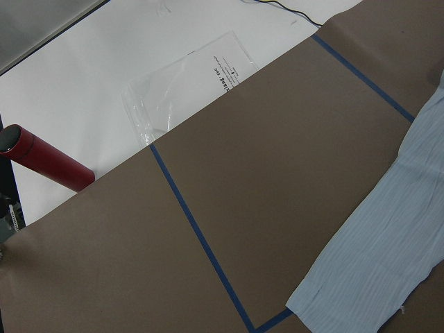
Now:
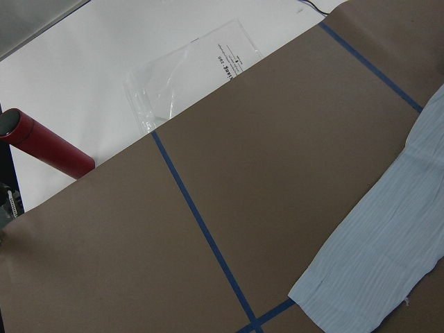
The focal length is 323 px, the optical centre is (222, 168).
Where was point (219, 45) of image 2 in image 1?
[215, 57]
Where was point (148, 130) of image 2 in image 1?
[147, 142]
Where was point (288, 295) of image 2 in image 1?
[286, 305]
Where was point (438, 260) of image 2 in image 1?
[433, 268]
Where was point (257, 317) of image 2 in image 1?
[255, 327]
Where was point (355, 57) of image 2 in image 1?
[348, 69]
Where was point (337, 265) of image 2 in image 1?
[334, 274]
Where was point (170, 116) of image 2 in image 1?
[168, 128]
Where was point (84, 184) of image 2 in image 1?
[84, 197]
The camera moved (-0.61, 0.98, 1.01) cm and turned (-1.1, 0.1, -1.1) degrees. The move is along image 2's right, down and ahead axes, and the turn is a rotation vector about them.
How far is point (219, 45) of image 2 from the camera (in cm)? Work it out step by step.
In image 1: (215, 57)
Lens distortion: small
Corrected for the turn = (215, 57) rotated by (1.1, -0.1, 1.1) degrees = (217, 50)
Shift in y = 50 − 45 = 5 px, too small to triangulate
Depth ≈ 83.1 cm
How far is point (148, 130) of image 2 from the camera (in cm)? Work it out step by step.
In image 1: (147, 142)
Lens distortion: small
Corrected for the turn = (147, 142) rotated by (1.1, -0.1, 1.1) degrees = (147, 134)
Shift in y = 134 − 130 = 4 px, too small to triangulate
Depth ≈ 78.6 cm
